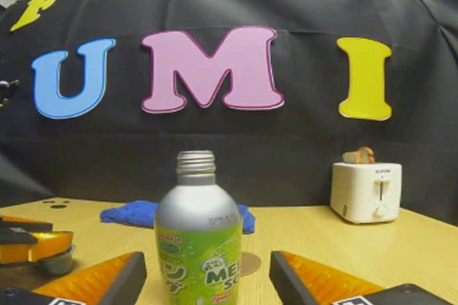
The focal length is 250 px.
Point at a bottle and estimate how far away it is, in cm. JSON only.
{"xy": [199, 244], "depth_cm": 16.4}
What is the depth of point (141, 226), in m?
0.52
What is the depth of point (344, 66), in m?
0.55
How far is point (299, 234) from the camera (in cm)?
45.1
